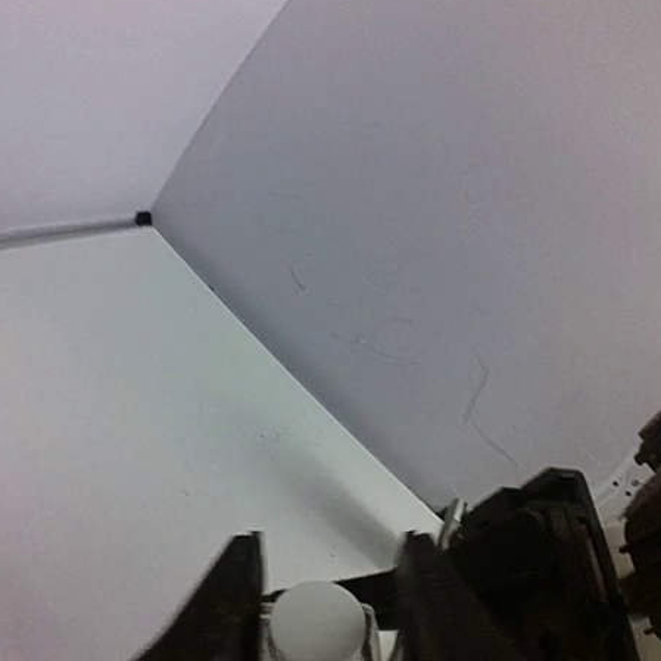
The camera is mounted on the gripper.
| the white cylindrical cap fingertip range | 2.2 cm |
